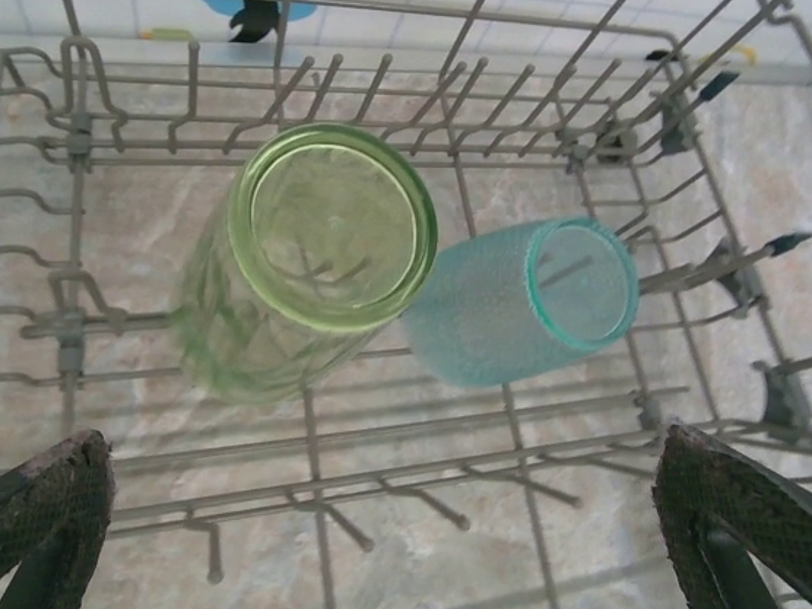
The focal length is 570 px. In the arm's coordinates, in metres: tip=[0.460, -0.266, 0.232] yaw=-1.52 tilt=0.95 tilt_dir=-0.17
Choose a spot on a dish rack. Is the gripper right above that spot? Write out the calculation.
Dish rack: at (78, 138)
Where the gripper would land: (257, 509)
Gap right in the picture ≈ -0.112 m
Gap up in the picture ≈ 0.178 m
Picture right, in the arm's axes = (cos(yaw), sin(yaw)) = (cos(-1.52), sin(-1.52)) = (0.051, -0.999)
Picture up, in the arm's axes = (-sin(yaw), cos(yaw)) = (0.999, 0.051)
Move = gap right * picture right + gap up * picture up = -0.112 * (0.051, -0.999) + 0.178 * (0.999, 0.051) = (0.172, 0.121) m
Target = tip + move = (0.460, -0.266) + (0.172, 0.121) = (0.632, -0.145) m
Length of the move = sqrt(0.172^2 + 0.121^2) = 0.210 m
Lined up (within 0.02 m)? 0.210 >= 0.02, so no
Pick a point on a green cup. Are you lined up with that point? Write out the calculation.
Green cup: at (307, 262)
Where the gripper would land: (257, 509)
Gap right in the picture ≈ -0.008 m (as if seen from straight overhead; perspective puts the point's pixel right of the landing spot)
Gap up in the picture ≈ 0.056 m
Picture right, in the arm's axes = (cos(yaw), sin(yaw)) = (cos(-1.52), sin(-1.52)) = (0.051, -0.999)
Picture up, in the arm's axes = (-sin(yaw), cos(yaw)) = (0.999, 0.051)
Move = gap right * picture right + gap up * picture up = -0.008 * (0.051, -0.999) + 0.056 * (0.999, 0.051) = (0.056, 0.011) m
Target = tip + move = (0.460, -0.266) + (0.056, 0.011) = (0.516, -0.255) m
Length of the move = sqrt(0.056^2 + 0.011^2) = 0.057 m
Lined up (within 0.02 m)? 0.057 >= 0.02, so no
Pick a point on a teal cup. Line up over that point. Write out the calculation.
Teal cup: at (526, 305)
Where the gripper would land: (257, 509)
Gap right in the picture ≈ 0.083 m
Gap up in the picture ≈ 0.067 m
Picture right, in the arm's axes = (cos(yaw), sin(yaw)) = (cos(-1.52), sin(-1.52)) = (0.051, -0.999)
Picture up, in the arm's axes = (-sin(yaw), cos(yaw)) = (0.999, 0.051)
Move = gap right * picture right + gap up * picture up = 0.083 * (0.051, -0.999) + 0.067 * (0.999, 0.051) = (0.071, -0.080) m
Target = tip + move = (0.460, -0.266) + (0.071, -0.080) = (0.531, -0.346) m
Length of the move = sqrt(0.071^2 + (-0.080)^2) = 0.107 m
Lined up before the move (within 0.02 m)? 0.107 >= 0.02, so no
